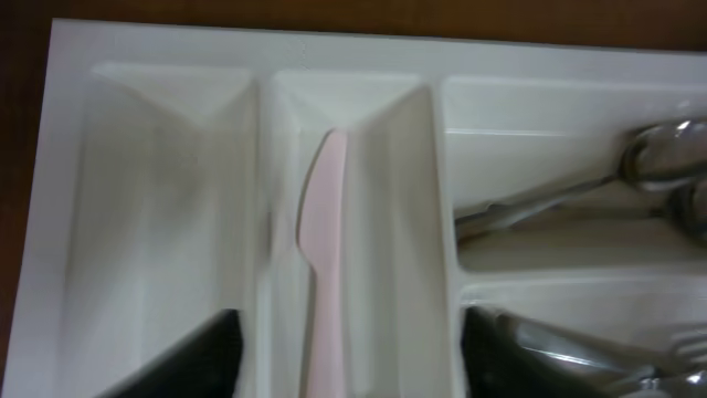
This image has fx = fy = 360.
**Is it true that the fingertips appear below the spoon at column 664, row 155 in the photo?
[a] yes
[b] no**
a

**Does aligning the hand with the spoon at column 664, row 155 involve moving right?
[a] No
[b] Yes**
b

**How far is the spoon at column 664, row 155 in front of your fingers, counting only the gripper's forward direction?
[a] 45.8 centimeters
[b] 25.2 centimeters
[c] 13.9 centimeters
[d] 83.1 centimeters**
c

